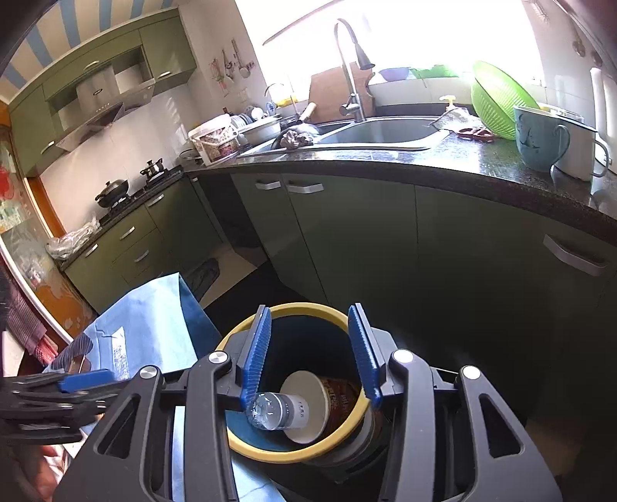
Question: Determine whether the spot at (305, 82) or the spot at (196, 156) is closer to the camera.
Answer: the spot at (305, 82)

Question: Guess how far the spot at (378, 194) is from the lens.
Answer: 0.432 metres

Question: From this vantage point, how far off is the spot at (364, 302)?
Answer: 0.739 metres

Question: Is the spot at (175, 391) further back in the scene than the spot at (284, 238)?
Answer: no

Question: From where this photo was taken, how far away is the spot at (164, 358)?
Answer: 0.276 metres

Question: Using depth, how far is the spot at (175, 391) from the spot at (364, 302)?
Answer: 0.725 metres

